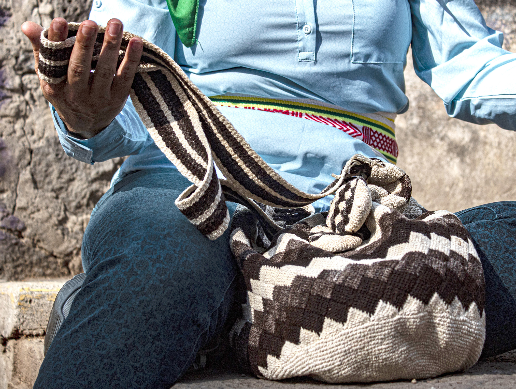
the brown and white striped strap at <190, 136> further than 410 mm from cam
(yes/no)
yes

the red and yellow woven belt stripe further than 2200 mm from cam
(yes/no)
no

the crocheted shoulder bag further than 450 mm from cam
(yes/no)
yes

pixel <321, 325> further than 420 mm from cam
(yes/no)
yes

